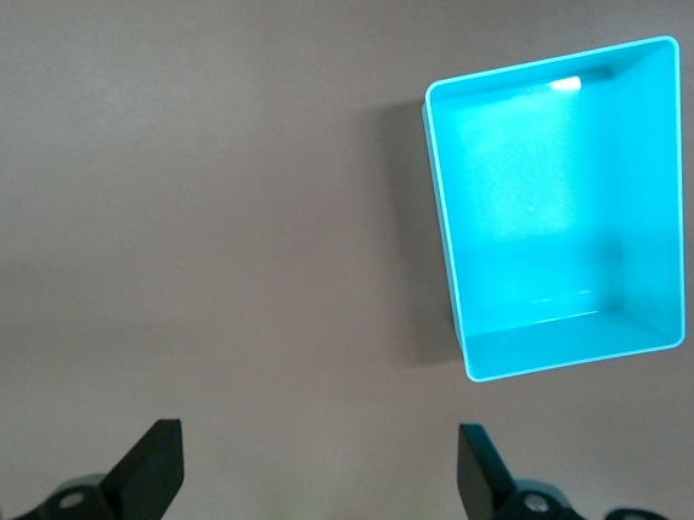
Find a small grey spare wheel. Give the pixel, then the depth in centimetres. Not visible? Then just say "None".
None
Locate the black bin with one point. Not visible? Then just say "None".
None
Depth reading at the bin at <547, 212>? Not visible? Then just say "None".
57.0cm
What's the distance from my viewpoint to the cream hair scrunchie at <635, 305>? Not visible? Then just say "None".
None
